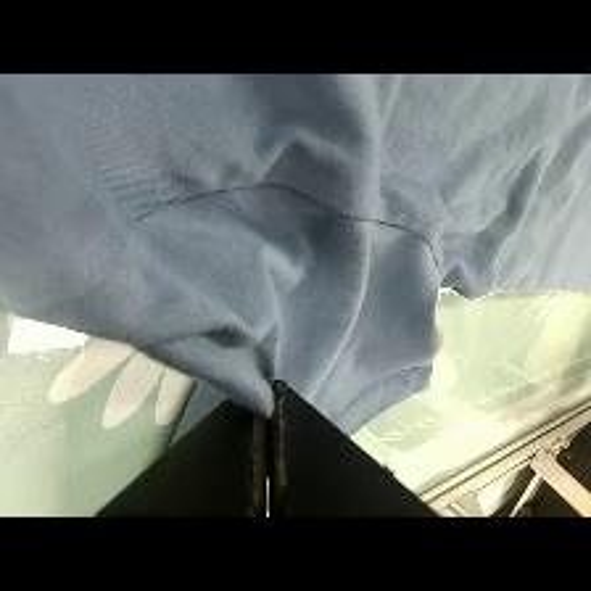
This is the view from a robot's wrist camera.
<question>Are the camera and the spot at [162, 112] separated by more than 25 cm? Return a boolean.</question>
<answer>False</answer>
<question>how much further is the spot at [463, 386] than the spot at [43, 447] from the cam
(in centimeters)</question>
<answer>19.6</answer>
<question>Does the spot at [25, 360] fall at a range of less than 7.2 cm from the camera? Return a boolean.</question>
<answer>False</answer>
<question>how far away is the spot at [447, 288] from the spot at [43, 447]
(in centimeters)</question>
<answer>18.8</answer>
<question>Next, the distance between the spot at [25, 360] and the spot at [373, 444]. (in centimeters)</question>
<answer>20.9</answer>
